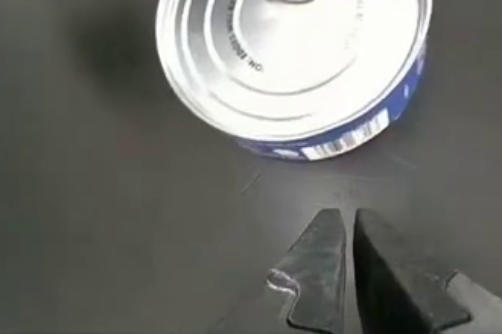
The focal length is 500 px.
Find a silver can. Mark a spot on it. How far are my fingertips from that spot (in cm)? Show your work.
Where the fingertips would meet: at (359, 235), depth ≈ 10.9 cm
Silver can: at (292, 14), depth ≈ 14.4 cm
Ahead = object depth - fingertip depth = 14.4 - 10.9 = 3.5 cm
Right of the fingertips ≈ -1.6 cm
Down from the fingertips ≈ -5.8 cm
Distance = sqrt(ahead^2 + right^2 + down^2) = sqrt(3.5^2 + (-1.6)^2 + (-5.8)^2) = 7.0 cm
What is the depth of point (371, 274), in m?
0.085
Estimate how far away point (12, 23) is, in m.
0.218
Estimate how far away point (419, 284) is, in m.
0.071
